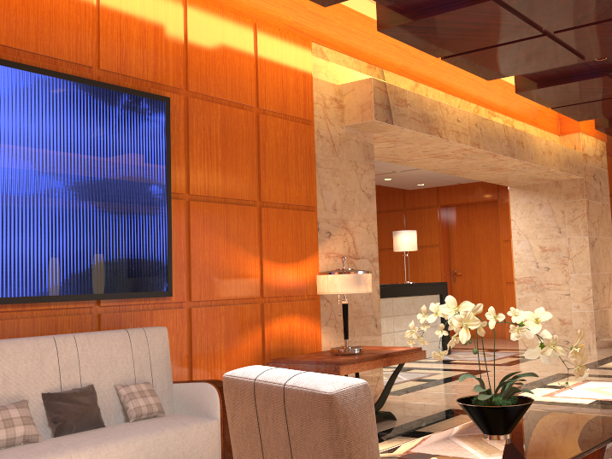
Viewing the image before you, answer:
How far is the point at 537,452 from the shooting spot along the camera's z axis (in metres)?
2.96

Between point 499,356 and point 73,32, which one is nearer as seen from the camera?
point 73,32

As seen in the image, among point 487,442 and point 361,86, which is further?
point 361,86

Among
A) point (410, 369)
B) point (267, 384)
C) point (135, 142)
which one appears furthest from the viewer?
point (410, 369)

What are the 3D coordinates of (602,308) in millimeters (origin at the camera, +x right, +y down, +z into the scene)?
(4847, 1302, 12238)

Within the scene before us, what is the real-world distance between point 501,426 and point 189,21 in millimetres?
4011

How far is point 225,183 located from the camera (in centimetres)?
605

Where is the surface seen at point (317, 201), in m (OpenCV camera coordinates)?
(0.11, -0.26, 7.05)

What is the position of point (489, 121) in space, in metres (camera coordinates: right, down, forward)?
(2.29, -1.35, 9.34)

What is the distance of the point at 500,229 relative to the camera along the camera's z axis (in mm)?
14353

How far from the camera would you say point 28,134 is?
4.68 meters

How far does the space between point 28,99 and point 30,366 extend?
161 centimetres

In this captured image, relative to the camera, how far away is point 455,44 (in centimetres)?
669

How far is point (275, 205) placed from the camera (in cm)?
655

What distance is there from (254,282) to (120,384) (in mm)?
1725

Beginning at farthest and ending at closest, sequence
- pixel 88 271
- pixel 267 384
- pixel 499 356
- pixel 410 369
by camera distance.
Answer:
pixel 499 356, pixel 410 369, pixel 88 271, pixel 267 384

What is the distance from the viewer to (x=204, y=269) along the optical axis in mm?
5817

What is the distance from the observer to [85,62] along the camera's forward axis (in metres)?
5.09

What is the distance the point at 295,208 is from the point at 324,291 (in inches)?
39.2

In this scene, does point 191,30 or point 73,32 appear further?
point 191,30

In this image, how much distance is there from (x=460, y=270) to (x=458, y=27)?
374 inches

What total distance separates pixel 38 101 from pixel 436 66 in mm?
5523

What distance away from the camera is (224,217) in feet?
19.8
